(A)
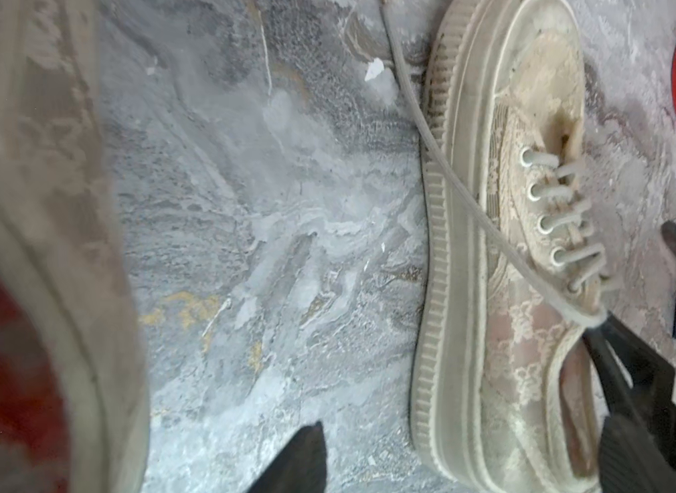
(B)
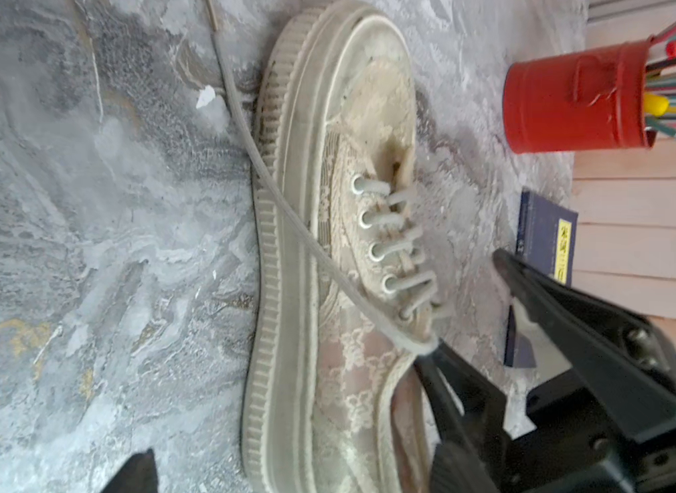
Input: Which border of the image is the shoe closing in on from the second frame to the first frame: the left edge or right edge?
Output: right edge
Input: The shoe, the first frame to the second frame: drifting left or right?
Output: left
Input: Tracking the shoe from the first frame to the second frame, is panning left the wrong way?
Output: no
